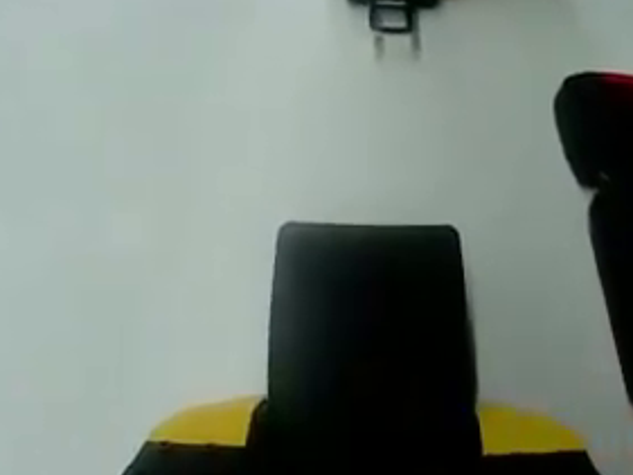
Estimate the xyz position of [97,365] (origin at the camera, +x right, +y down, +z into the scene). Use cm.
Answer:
(-7.3, 4.4, 14.4)

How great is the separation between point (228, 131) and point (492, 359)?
0.13 meters

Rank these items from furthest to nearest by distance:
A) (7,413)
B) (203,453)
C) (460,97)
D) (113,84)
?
(113,84) > (460,97) > (7,413) > (203,453)

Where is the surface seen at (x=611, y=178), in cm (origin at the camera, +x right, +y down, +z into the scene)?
(10.4, -1.8, 14.5)

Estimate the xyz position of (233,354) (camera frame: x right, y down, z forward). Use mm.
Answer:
(-26, 37, 144)

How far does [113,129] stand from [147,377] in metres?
0.11

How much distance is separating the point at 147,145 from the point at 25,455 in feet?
0.43

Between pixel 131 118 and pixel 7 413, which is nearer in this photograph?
pixel 7 413

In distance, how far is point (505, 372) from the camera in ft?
0.44

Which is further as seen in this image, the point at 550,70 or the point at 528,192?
the point at 550,70

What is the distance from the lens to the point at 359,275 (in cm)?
12.0

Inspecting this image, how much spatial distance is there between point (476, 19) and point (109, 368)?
0.23m

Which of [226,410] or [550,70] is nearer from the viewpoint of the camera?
[226,410]

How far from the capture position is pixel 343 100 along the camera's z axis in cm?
19.5

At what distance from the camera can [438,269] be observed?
119 mm

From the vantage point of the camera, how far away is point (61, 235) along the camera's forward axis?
0.560 ft

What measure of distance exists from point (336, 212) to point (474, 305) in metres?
0.06

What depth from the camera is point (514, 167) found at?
6.76 inches

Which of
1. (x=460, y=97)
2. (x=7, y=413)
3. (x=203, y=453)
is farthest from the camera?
(x=460, y=97)

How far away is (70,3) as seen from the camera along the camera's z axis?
265 mm

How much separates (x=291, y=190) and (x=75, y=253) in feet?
0.29

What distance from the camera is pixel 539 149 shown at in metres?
0.17

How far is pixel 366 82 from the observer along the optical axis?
20.1 cm
